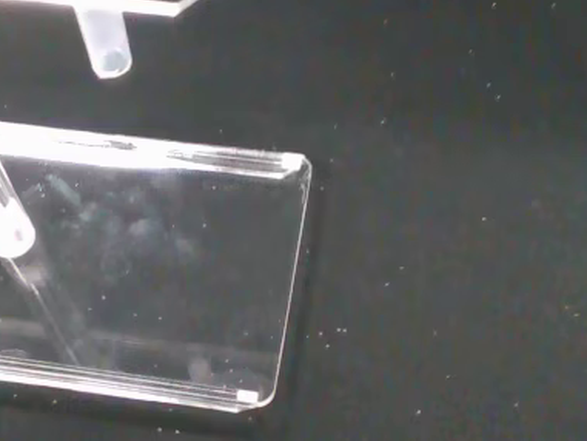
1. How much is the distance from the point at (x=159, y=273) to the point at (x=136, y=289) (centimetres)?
0.9
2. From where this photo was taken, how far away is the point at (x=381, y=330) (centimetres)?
30.4
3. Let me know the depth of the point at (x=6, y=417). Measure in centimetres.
29.2
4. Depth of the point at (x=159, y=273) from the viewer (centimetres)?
31.5
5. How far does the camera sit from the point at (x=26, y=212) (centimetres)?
32.9
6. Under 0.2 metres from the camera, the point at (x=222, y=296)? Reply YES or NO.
NO
